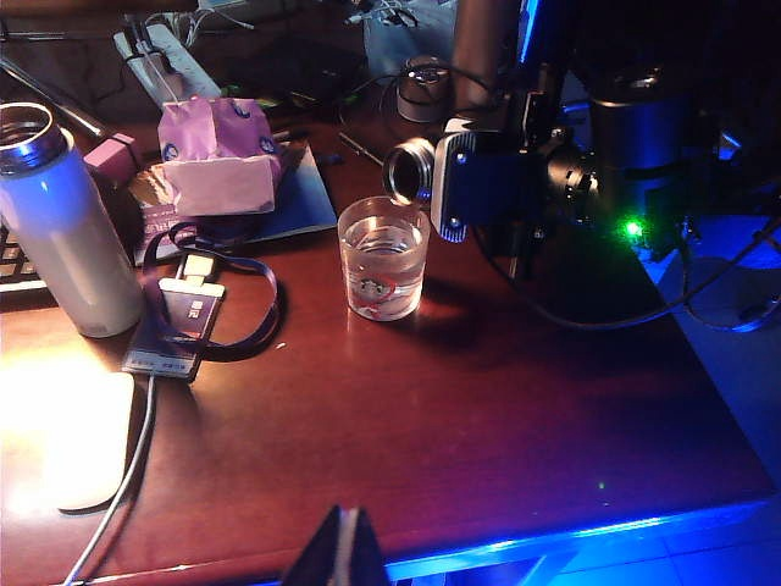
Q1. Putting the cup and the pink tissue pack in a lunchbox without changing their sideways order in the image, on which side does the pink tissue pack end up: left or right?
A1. left

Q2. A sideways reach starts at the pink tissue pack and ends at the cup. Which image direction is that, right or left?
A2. right

